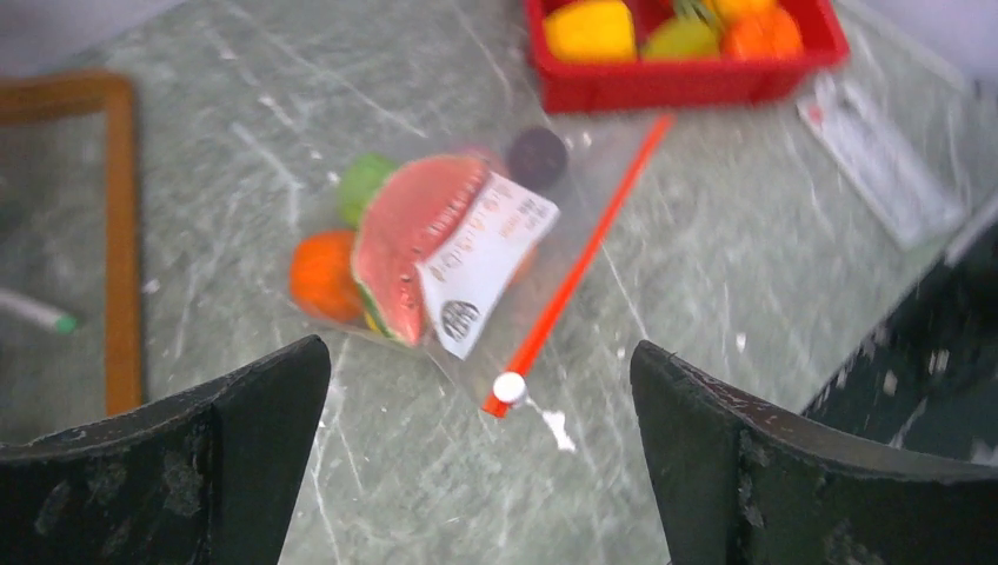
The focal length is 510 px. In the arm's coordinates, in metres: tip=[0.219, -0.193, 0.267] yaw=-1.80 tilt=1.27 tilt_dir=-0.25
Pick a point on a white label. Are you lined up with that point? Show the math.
White label: at (466, 273)
Going straight down, the gripper lands at: (474, 434)
Offset right in the picture: about -0.008 m
Offset up in the picture: about 0.076 m
Picture right, in the arm's axes = (cos(yaw), sin(yaw)) = (cos(-1.80), sin(-1.80)) = (-0.227, -0.974)
Picture up, in the arm's axes = (-sin(yaw), cos(yaw)) = (0.974, -0.227)
Move = offset right * picture right + offset up * picture up = -0.008 * (-0.227, -0.974) + 0.076 * (0.974, -0.227) = (0.076, -0.009) m
Target = tip + move = (0.219, -0.193) + (0.076, -0.009) = (0.295, -0.202) m
Distance to move = sqrt(0.076^2 + (-0.009)^2) = 0.077 m
Lined up (within 0.02 m)? 0.077 >= 0.02, so no
